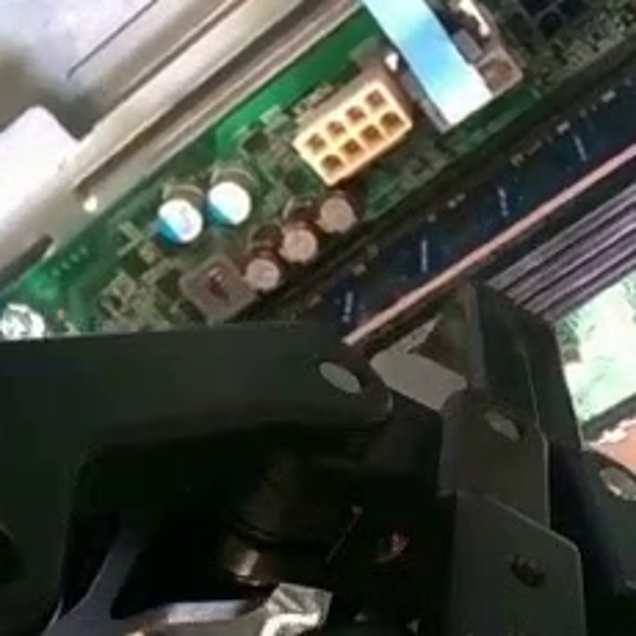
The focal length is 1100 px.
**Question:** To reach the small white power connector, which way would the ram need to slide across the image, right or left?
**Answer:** left

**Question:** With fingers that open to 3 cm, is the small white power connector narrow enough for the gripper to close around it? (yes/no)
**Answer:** yes

